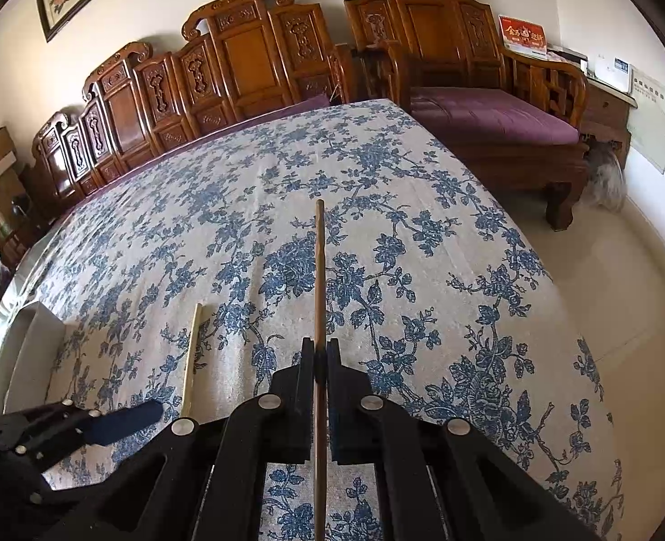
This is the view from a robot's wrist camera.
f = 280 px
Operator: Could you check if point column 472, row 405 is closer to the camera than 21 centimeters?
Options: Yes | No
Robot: Yes
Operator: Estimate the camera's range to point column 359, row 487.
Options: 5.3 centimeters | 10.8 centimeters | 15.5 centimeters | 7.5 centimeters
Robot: 10.8 centimeters
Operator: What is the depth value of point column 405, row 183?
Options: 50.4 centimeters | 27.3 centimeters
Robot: 27.3 centimeters
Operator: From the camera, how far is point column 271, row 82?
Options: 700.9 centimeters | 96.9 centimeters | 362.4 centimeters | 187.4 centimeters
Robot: 96.9 centimeters
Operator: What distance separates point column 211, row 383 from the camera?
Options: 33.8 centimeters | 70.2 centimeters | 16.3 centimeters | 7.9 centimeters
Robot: 16.3 centimeters
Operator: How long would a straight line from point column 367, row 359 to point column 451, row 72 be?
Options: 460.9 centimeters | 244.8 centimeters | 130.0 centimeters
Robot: 130.0 centimeters
